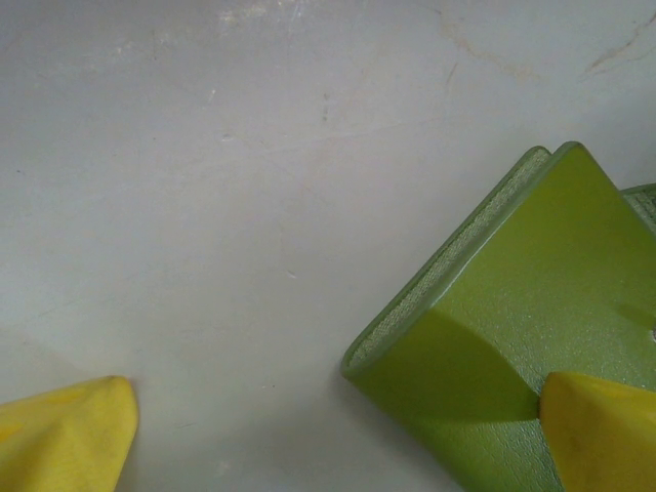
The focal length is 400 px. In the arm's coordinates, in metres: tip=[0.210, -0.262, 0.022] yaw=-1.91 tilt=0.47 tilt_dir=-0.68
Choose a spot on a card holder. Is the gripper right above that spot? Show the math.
Card holder: at (533, 309)
Going straight down, the gripper lands at: (330, 384)
Offset right in the picture ≈ 0.044 m
Offset up in the picture ≈ 0.020 m
Picture right, in the arm's axes = (cos(yaw), sin(yaw)) = (cos(-1.91), sin(-1.91)) = (-0.333, -0.943)
Picture up, in the arm's axes = (-sin(yaw), cos(yaw)) = (0.943, -0.333)
Move = offset right × picture right + offset up × picture up = 0.044 × (-0.333, -0.943) + 0.020 × (0.943, -0.333) = (0.004, -0.048) m
Goal = tip + move = (0.210, -0.262) + (0.004, -0.048) = (0.214, -0.310) m
Distance to move = √(0.004² + (-0.048)²) = 0.048 m
Lined up (within 0.02 m)? 0.048 ≥ 0.02, so no
